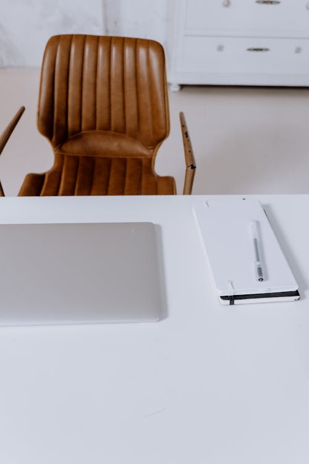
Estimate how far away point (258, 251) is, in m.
0.85
